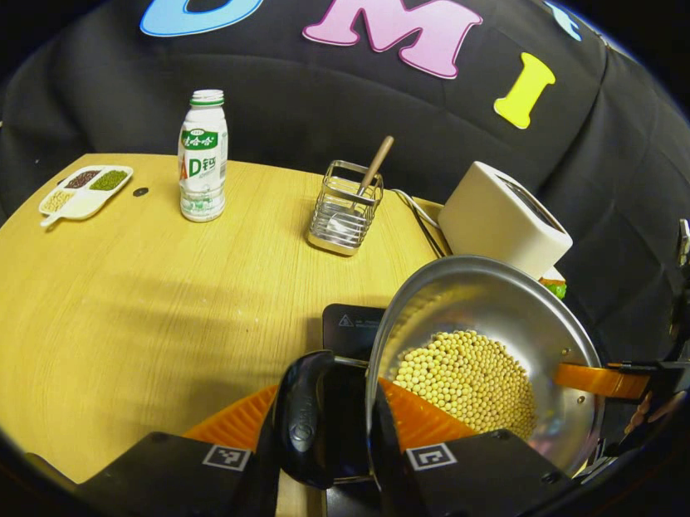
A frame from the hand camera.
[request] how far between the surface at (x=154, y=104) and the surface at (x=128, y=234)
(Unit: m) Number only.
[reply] 0.386
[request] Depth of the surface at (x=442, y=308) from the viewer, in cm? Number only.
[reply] 22.5
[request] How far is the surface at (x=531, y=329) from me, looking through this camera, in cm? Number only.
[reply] 23.1
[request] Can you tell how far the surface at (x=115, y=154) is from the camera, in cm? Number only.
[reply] 38.7
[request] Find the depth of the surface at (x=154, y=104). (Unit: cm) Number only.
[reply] 37.4
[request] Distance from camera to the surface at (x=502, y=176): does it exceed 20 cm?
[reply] yes
